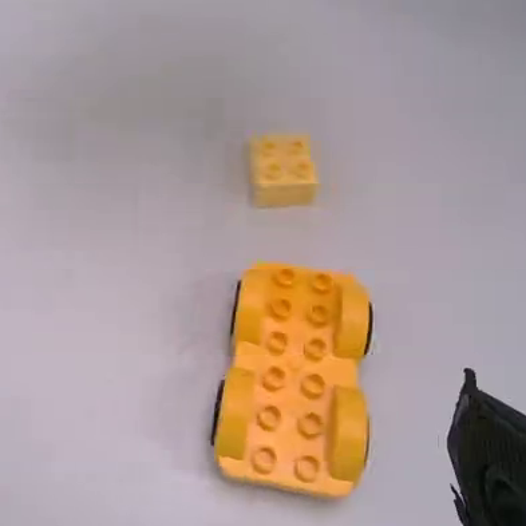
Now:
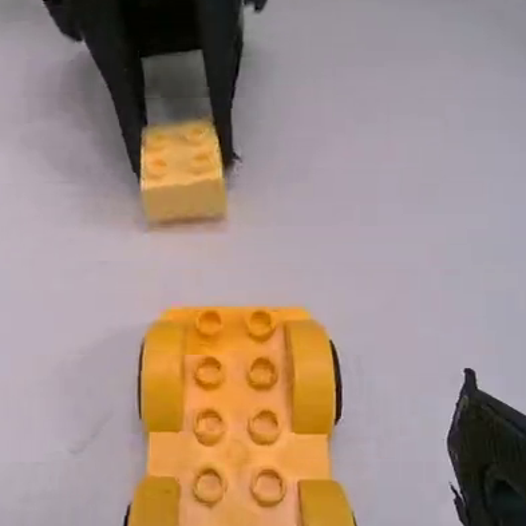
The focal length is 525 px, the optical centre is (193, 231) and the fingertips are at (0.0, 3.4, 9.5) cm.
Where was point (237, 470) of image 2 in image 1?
[294, 372]
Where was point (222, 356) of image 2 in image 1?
[292, 300]
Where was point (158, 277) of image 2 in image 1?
[254, 241]
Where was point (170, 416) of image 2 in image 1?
[252, 333]
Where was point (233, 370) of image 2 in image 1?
[298, 309]
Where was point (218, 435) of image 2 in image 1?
[283, 349]
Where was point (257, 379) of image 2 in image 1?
[314, 318]
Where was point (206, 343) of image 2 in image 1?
[282, 290]
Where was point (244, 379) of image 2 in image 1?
[305, 317]
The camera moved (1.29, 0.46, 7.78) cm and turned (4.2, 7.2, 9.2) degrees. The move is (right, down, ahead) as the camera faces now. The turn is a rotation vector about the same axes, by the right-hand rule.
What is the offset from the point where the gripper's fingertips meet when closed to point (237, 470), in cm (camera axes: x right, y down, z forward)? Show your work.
In image 1: (294, 372)
Lens distortion: small
Corrected for the turn = (294, 372) rotated by (-4.2, -7.2, -9.2) degrees = (253, 398)
Disparity in y = 398 − 470 = -72 px
Pixels from centre = 398 − 231 = 167 px
Depth = (focal length × move down − pixels from centre × move ahead) ÷ disparity = (525 × 0.46 − 167 × 7.78) ÷ (-72) = (241.5 − 1299.26) ÷ (-72) = -1057.76 ÷ (-72) = 14.7 cm
Right of the camera = (x − centre x) × depth ÷ focal length = (237 − 193) × 14.7 ÷ 525 = 1.2 cm
Down from the camera = (y − centre y) × depth ÷ focal length = (470 − 231) × 14.7 ÷ 525 = 6.7 cm
From the fingertips = (right, down, depth) − fingertips = (1.2, 6.7, 14.7) − (0.0, 3.4, 9.5) = (1.2, 3.3, 5.2) cm
Between the fingers? no
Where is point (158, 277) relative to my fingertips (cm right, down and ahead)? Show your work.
In image 1: (254, 241)
Lens distortion: small
Corrected for the turn = (254, 241) rotated by (-4.2, -7.2, -9.2) degrees = (192, 275)
Disparity in x = 192 − 158 = 34 px
Pixels from centre = 192 − 193 = -1 px
Depth = (focal length × move right − pixels from centre × move ahead) ÷ disparity = (525 × 1.29 − (-1) × 7.78) ÷ 34 = (677.25 − (-7.78)) ÷ 34 = 685.03 ÷ 34 = 20.1 cm
Right of the camera = (x − centre x) × depth ÷ focal length = (158 − 193) × 20.1 ÷ 525 = -1.3 cm
Down from the camera = (y − centre y) × depth ÷ focal length = (277 − 231) × 20.1 ÷ 525 = 1.8 cm
From the fingertips = (right, down, depth) − fingertips = (-1.3, 1.8, 20.1) − (0.0, 3.4, 9.5) = (-1.3, -1.6, 10.6) cm
Between the fingers? no
